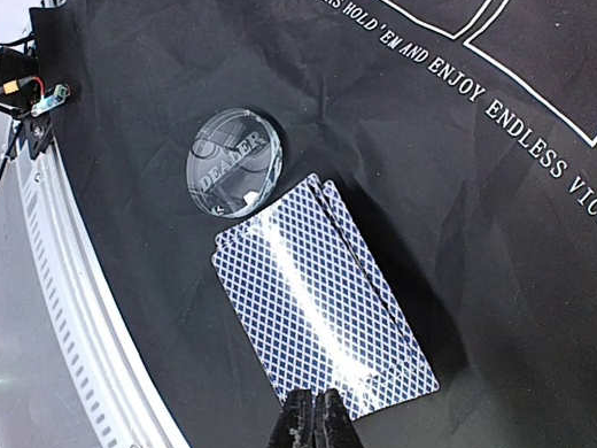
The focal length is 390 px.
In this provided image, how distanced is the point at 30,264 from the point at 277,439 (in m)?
0.38

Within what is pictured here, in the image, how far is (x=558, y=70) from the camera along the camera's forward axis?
0.439ft

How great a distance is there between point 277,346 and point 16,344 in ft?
1.20

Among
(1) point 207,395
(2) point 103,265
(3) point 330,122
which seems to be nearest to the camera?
(3) point 330,122

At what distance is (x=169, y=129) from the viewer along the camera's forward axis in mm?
243

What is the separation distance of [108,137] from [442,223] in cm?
25.4

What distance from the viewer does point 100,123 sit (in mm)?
290

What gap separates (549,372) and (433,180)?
95 mm

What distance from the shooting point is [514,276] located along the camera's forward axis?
13.9cm

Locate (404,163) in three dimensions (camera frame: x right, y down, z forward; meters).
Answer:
(0.047, -0.026, 0.166)

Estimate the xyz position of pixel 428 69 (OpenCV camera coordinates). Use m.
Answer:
(0.060, -0.071, 0.164)

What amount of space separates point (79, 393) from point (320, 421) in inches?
11.33

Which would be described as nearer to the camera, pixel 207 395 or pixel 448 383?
pixel 448 383

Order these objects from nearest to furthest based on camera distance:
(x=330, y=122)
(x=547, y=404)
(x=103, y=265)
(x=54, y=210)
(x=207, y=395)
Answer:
(x=547, y=404)
(x=330, y=122)
(x=207, y=395)
(x=103, y=265)
(x=54, y=210)

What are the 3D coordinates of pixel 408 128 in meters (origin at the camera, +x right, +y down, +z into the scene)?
(0.049, -0.043, 0.167)

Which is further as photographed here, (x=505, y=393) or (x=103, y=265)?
(x=103, y=265)

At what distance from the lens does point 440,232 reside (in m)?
0.16

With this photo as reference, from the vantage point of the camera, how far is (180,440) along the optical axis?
21.5 centimetres

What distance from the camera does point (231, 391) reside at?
19.9 centimetres

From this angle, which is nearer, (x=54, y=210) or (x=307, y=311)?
(x=307, y=311)

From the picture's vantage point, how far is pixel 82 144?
0.986ft

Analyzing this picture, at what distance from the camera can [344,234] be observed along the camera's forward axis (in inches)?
6.17
